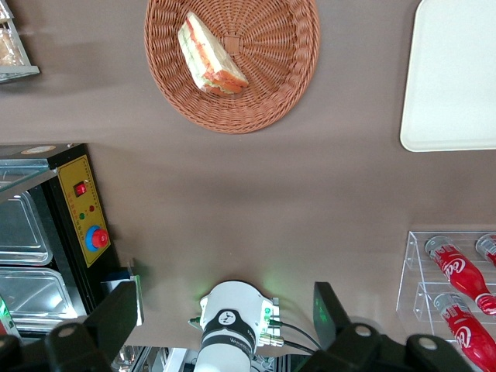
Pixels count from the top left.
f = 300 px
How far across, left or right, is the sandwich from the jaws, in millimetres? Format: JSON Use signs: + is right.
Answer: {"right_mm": -38}
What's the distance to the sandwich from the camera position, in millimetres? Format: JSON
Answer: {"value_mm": 454}
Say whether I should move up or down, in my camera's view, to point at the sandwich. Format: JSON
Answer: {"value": "up"}
